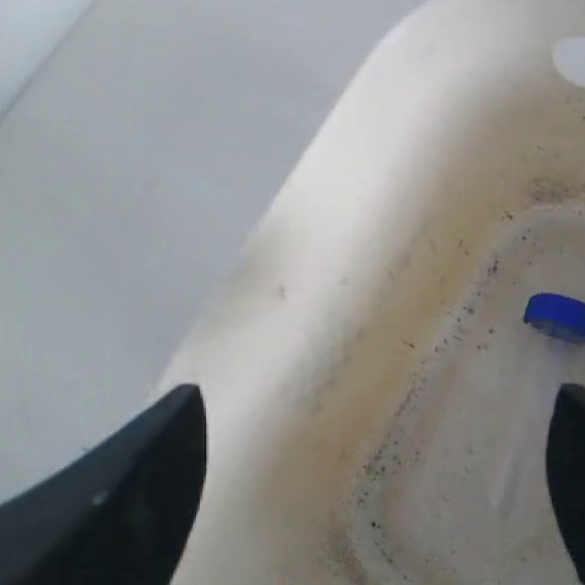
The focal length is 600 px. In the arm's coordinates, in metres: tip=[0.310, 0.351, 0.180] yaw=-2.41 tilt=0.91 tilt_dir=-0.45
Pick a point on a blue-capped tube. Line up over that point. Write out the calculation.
Blue-capped tube: pixel (564, 317)
Going straight down, the gripper lands at: (553, 507)
Gap right in the image ≈ 0.017 m
Gap up in the image ≈ 0.083 m
Image right, in the arm's axes = (cos(yaw), sin(yaw)) = (cos(-2.41), sin(-2.41)) = (-0.744, -0.668)
Image up, in the arm's axes = (-sin(yaw), cos(yaw)) = (0.668, -0.744)
Move = gap right × image right + gap up × image up = 0.017 × (-0.744, -0.668) + 0.083 × (0.668, -0.744) = (0.043, -0.073) m
Goal = tip + move = (0.310, 0.351) + (0.043, -0.073) = (0.353, 0.278) m
Length of the move = √(0.043² + (-0.073)²) = 0.085 m
Already lined up (within 0.02 m)? 0.085 ≥ 0.02, so no
